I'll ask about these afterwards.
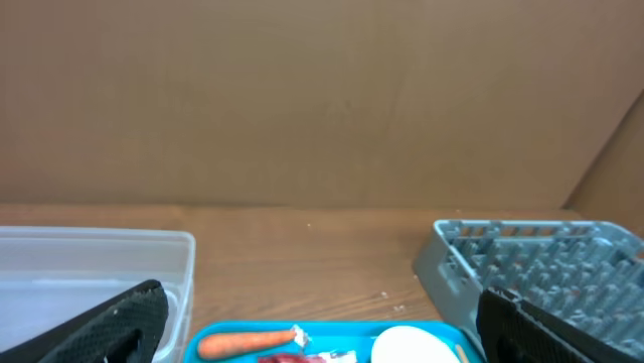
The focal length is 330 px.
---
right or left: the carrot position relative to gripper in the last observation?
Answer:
left
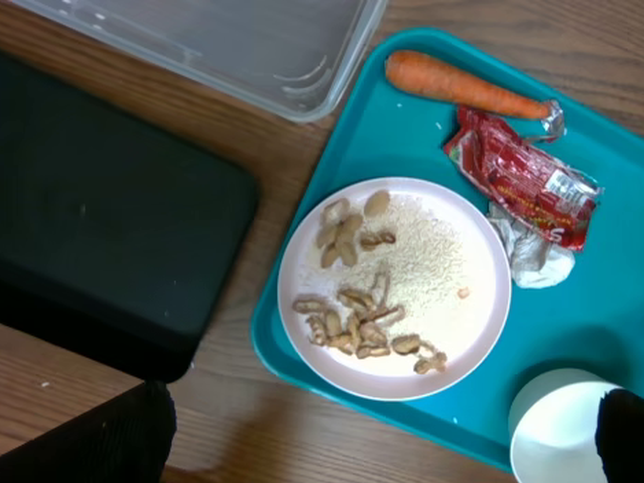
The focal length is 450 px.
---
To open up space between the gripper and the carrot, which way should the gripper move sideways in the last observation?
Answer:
left
